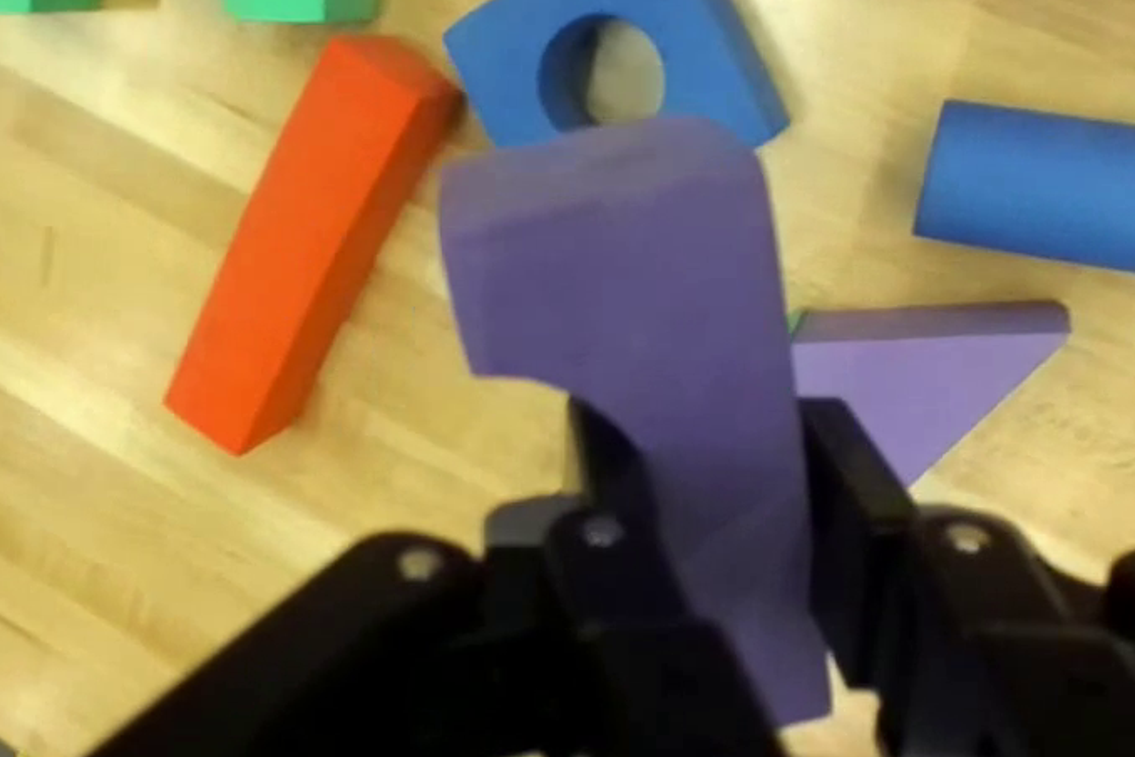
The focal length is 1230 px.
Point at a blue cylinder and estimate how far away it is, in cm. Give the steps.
Location: (1072, 190)
Opposite edges: (1071, 260), (1094, 121)
Size in pixels = √((1094 − 1071)² + (260 − 121)²) = 141 px
Physical size ≈ 3.6 cm
Depth = focal length × physical size ÷ size in pixels = 1230 × 3.6 ÷ 141 = 31.4 cm
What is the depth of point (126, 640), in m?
0.534
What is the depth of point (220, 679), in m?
0.101
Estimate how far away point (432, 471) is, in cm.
45.4
